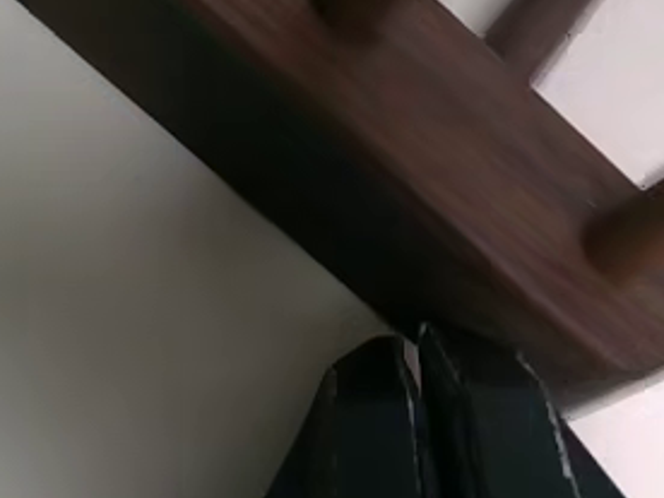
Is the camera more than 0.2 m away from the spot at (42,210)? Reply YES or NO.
NO.
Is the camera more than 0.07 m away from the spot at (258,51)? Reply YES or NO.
YES.
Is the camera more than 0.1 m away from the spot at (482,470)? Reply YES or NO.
NO.
